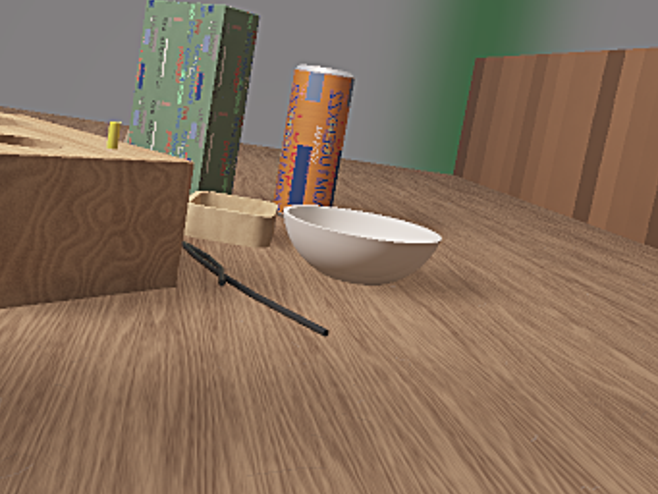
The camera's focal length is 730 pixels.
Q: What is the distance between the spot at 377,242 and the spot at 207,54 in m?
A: 0.24
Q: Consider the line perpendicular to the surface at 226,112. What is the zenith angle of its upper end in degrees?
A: 90
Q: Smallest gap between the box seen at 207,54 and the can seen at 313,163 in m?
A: 0.04
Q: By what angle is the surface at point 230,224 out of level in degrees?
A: 90
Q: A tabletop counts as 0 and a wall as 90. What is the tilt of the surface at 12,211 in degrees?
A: 90
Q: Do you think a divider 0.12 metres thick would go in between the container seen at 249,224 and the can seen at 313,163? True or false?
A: false
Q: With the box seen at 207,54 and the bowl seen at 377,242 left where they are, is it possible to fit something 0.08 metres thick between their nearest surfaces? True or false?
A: true
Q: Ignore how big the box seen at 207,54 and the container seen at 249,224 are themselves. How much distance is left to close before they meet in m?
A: 0.02
